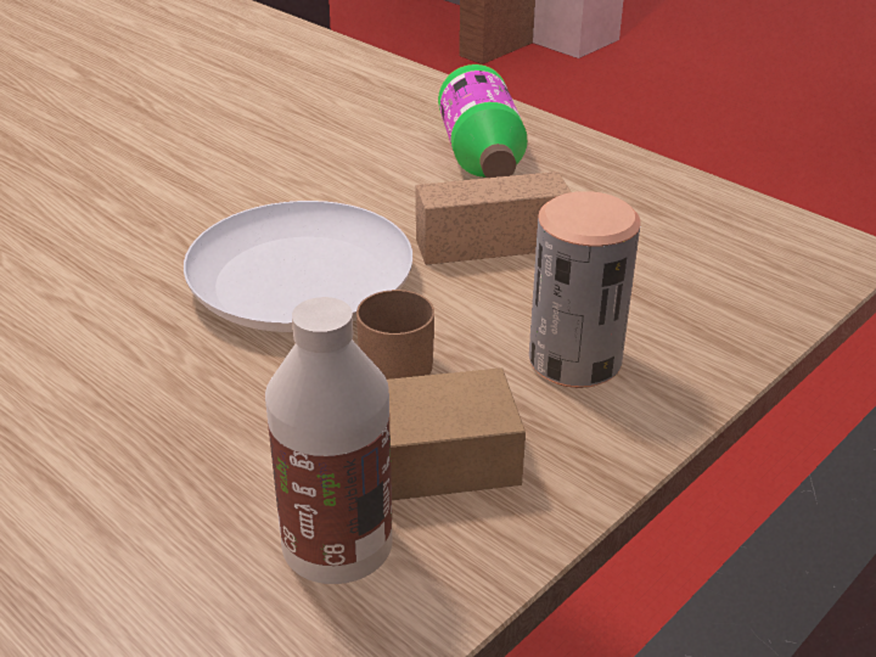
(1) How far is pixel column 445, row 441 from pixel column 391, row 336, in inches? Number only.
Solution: 4
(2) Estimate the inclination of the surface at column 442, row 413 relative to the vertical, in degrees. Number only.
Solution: 90
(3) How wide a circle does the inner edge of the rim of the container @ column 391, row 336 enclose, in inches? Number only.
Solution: 2
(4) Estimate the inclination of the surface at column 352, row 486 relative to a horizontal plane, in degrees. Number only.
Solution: 90
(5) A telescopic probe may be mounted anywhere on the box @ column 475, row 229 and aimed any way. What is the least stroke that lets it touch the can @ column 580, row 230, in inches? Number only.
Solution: 4
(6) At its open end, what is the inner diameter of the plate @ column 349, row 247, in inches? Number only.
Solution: 7
